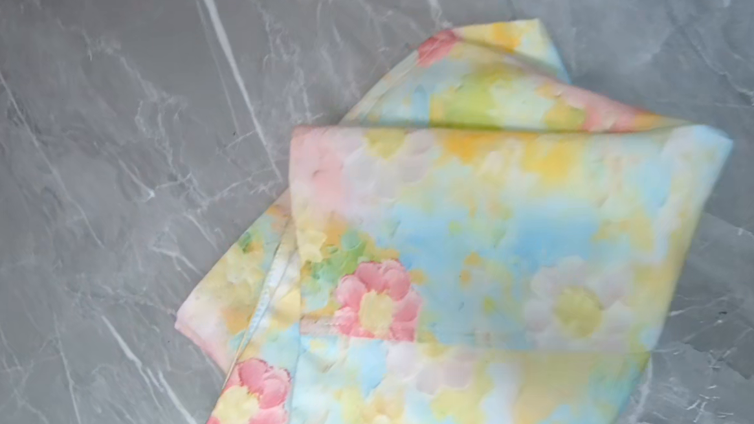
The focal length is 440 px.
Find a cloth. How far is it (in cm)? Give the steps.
Pixel: (432, 314)
Opposite edges: (239, 239), (635, 383)
Size in the image = sqrt((635 - 239)^2 + (383 - 239)^2) = 421 px
Real size: about 21.1 cm
Distance from the camera = focal length * real size / size in the image = 440 * 21.1 / 421 = 22.1 cm
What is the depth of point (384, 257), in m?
0.212
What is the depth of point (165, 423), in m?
0.230
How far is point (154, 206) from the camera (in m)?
0.246
